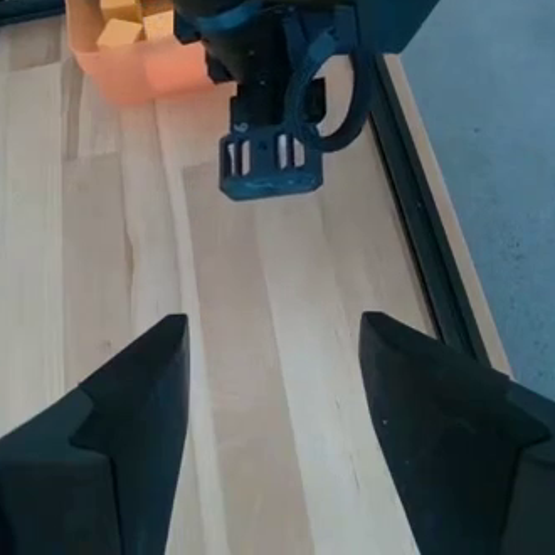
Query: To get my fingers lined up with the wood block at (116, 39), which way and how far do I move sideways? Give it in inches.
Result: 3.8 inches to the left, roughly.
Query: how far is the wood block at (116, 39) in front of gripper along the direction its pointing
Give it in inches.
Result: 14.7 inches from the fingertips.
